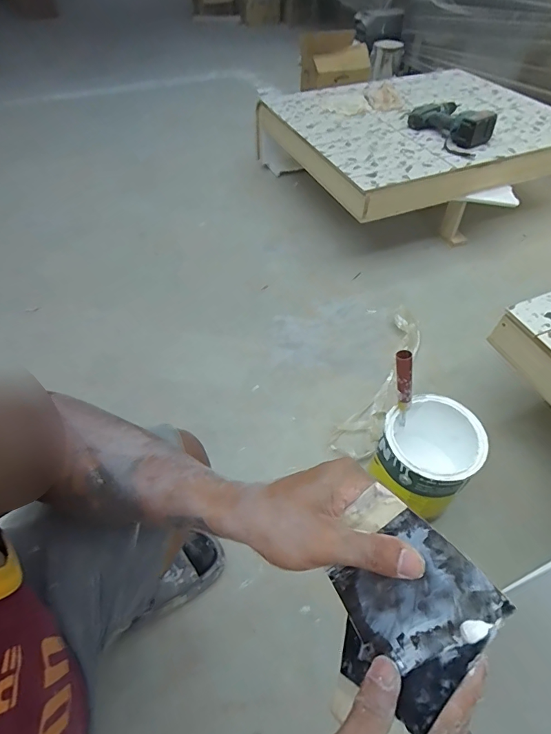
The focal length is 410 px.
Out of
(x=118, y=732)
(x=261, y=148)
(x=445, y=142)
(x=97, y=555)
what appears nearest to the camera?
(x=97, y=555)

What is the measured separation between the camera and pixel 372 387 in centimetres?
101.5

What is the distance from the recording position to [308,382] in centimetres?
103.7

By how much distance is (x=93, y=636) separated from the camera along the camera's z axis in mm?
420

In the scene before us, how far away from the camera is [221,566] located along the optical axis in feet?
2.410

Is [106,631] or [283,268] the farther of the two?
[283,268]

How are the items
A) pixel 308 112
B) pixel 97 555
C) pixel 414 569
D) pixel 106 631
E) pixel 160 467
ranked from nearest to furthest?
pixel 414 569
pixel 160 467
pixel 97 555
pixel 106 631
pixel 308 112

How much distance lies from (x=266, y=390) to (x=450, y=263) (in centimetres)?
78.3

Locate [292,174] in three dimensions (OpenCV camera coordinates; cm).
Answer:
(7.3, -83.4, 177.7)

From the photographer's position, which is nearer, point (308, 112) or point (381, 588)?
point (381, 588)

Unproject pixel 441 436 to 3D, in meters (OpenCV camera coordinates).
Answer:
(0.291, 0.122, 0.719)

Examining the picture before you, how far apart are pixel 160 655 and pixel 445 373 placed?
87.5cm

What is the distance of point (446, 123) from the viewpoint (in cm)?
130.9

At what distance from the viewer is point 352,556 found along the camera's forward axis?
260 mm

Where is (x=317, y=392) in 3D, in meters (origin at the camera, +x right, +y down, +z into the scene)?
(0.105, 0.064, 1.018)

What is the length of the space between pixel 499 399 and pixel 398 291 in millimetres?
448

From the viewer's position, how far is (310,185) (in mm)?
1654

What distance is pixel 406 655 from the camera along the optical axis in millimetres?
268

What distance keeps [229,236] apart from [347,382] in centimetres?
104.6

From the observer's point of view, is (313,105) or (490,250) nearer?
(490,250)

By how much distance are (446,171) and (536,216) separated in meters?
0.689

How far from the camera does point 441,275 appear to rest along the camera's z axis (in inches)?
51.84

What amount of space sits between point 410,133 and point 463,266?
1.551 feet
